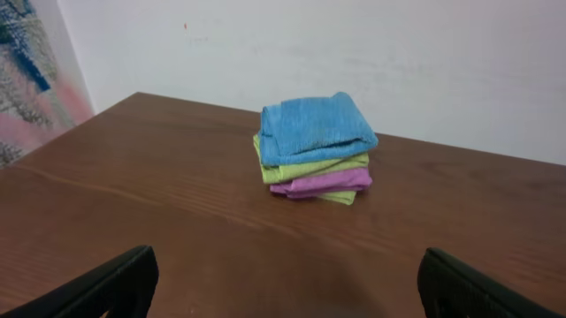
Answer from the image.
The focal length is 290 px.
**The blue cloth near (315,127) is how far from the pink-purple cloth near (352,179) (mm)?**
about 98mm

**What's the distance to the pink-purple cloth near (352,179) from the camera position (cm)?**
about 43.4cm

